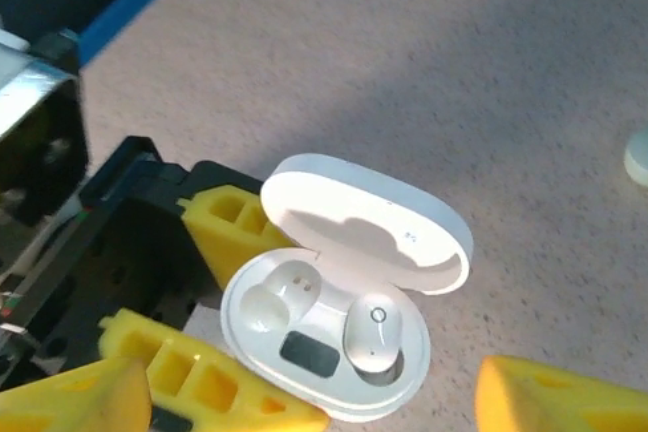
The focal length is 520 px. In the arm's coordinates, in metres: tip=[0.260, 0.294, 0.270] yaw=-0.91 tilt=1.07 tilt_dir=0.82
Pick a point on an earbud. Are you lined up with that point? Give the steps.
Earbud: pixel (375, 334)
Spot straight below the gripper: (361, 425)
Offset right in the picture ≈ 0.005 m
Offset up in the picture ≈ 0.023 m
Picture right, in the arm's axes = (cos(yaw), sin(yaw)) = (cos(-0.91), sin(-0.91)) = (0.614, -0.790)
Picture up, in the arm's axes = (-sin(yaw), cos(yaw)) = (0.790, 0.614)
Move = offset right · picture right + offset up · picture up = 0.005 · (0.614, -0.790) + 0.023 · (0.790, 0.614) = (0.021, 0.010) m
New position = tip + move = (0.260, 0.294) + (0.021, 0.010) = (0.281, 0.304) m
Distance to move = √(0.021² + 0.010²) = 0.023 m
Lined up (within 0.02 m)? 0.023 ≥ 0.02, so no
